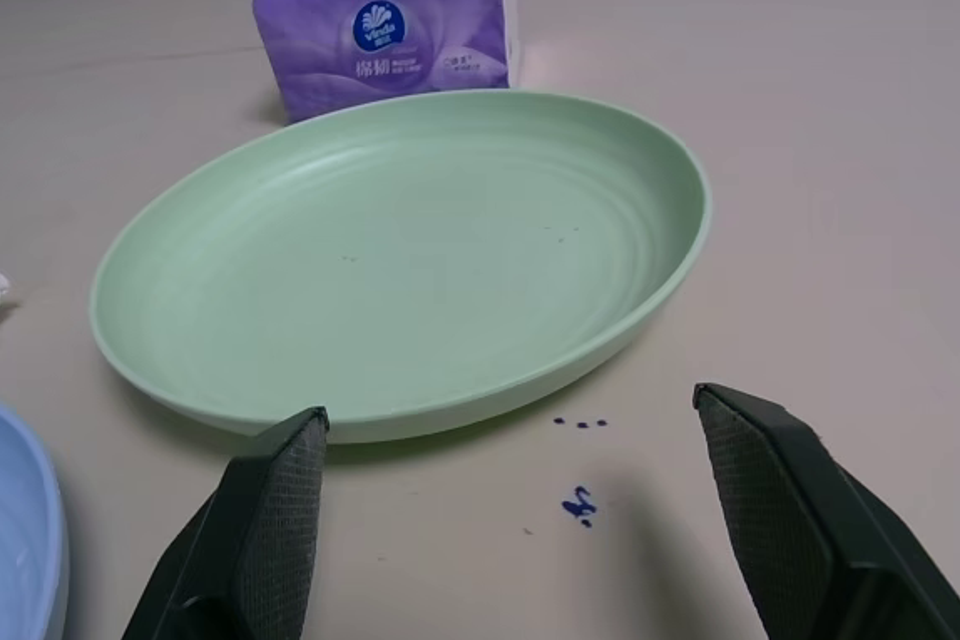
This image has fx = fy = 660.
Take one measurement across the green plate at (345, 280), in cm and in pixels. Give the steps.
Physical size ≈ 18.2 cm
Endpoints: (95, 339), (708, 197)
Apparent size = √((708 - 95)² + (339 - 197)²) = 629 px
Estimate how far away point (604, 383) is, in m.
0.184
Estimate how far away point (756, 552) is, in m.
0.101
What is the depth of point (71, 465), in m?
0.191
